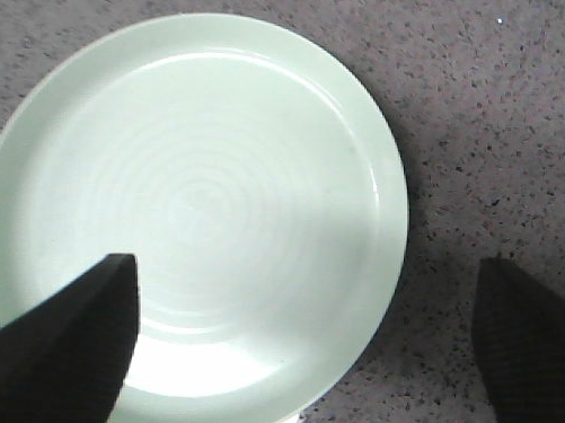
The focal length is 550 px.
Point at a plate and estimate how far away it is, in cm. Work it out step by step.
Position in the image: (190, 221)
Edge pixels: (26, 98), (358, 355)
Apparent size = √((358 - 26)² + (355 - 98)²) = 420 px
Actual size ≈ 19.3 cm
Depth = focal length × actual size / apparent size = 550 × 19.3 / 420 = 25.3 cm
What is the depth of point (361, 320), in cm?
24.2
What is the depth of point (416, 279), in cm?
25.8
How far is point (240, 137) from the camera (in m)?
0.274
